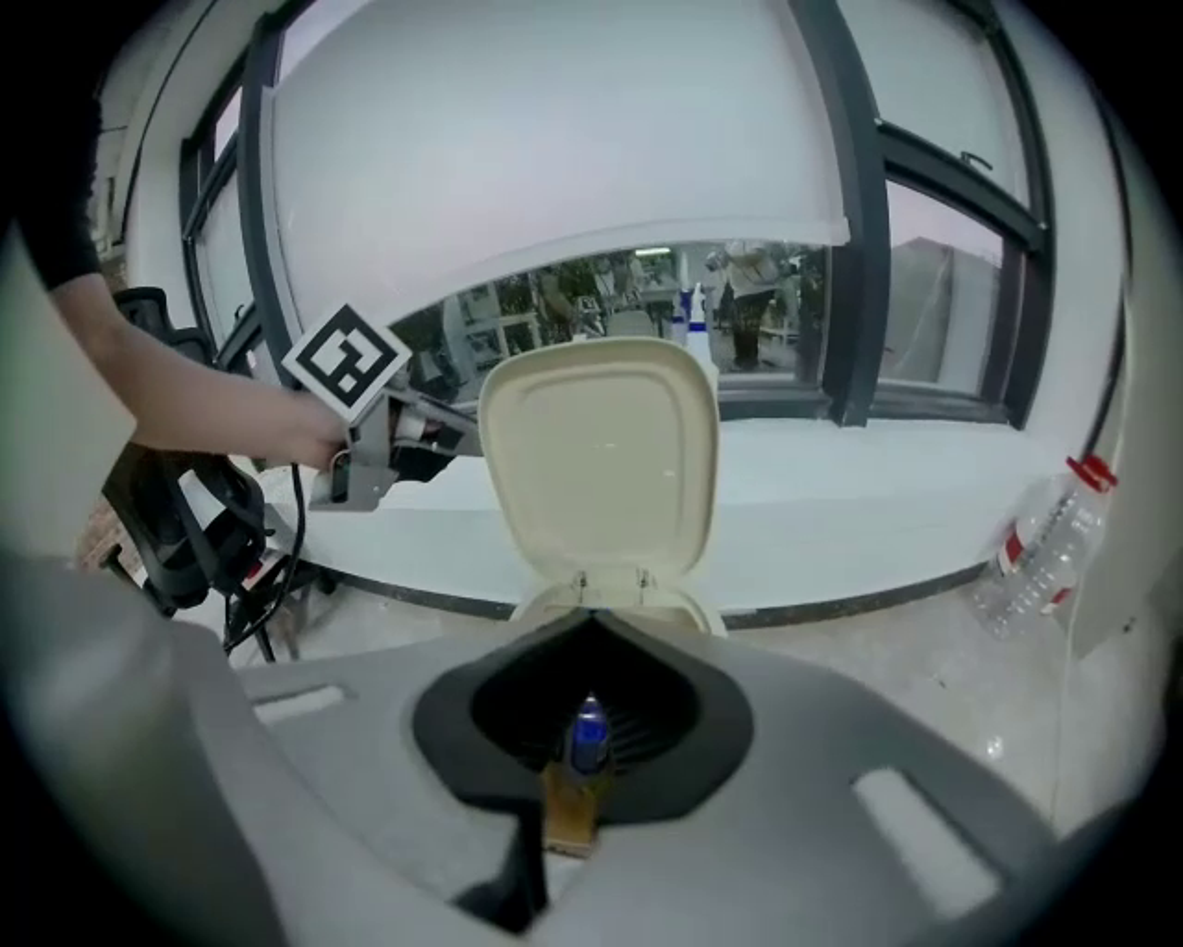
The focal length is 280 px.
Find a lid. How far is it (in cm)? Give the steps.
Location: (597, 435)
Endpoints: (491, 465), (716, 453)
Size in the image = √((716 − 491)² + (465 − 453)²) = 225 px
True size ≈ 18.7 cm
Distance from the camera = focal length × true size / size in the image = 280 × 18.7 / 225 = 23.3 cm
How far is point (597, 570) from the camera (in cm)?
28.1
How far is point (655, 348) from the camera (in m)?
0.18
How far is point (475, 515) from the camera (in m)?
0.47
